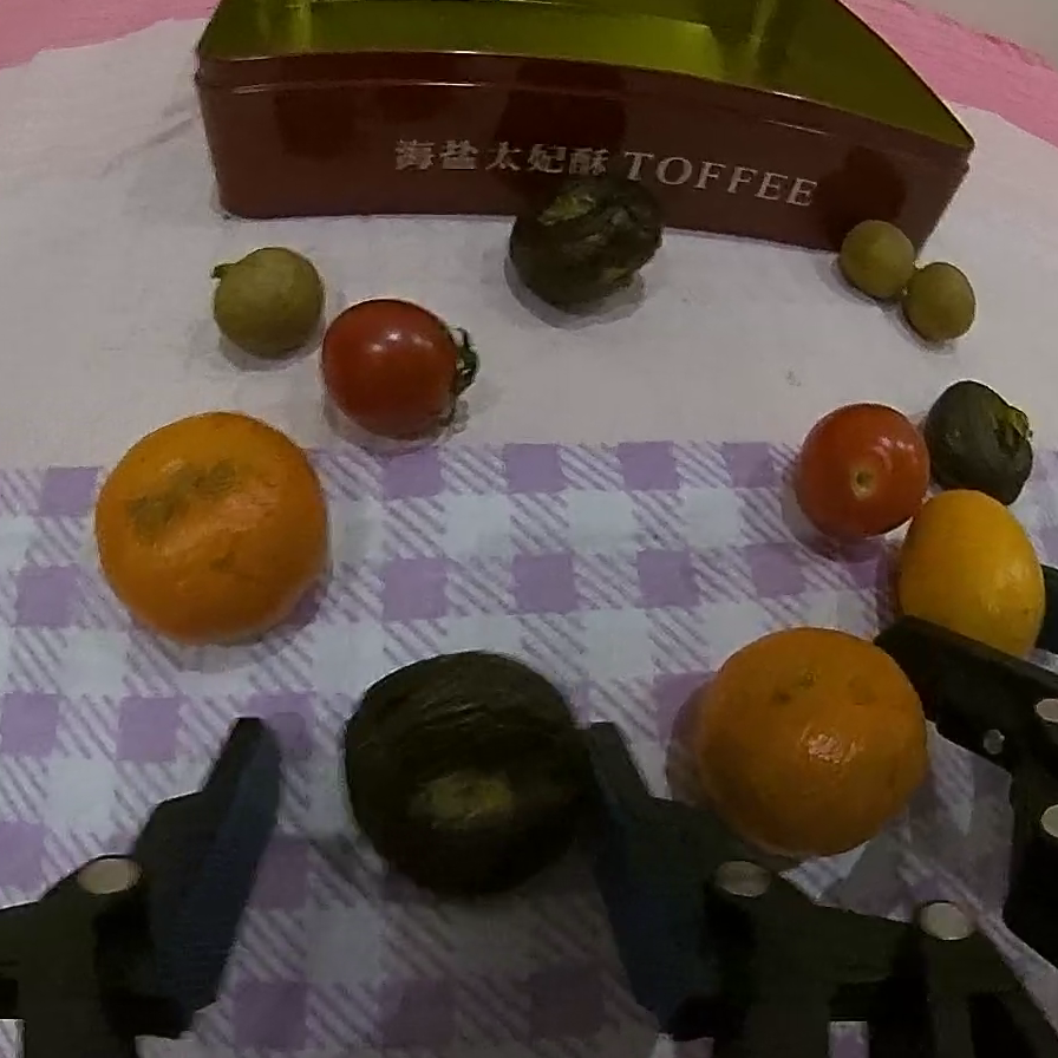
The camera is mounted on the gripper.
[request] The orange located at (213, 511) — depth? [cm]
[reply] The depth is 11.5 cm.
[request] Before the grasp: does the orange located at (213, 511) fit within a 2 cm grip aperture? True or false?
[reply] false
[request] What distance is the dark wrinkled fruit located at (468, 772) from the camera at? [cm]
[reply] Roughly 10.4 cm.
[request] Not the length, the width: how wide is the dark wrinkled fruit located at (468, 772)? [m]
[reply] 0.037 m wide.
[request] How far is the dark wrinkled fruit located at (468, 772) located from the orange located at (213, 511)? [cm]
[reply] roughly 5.7 cm
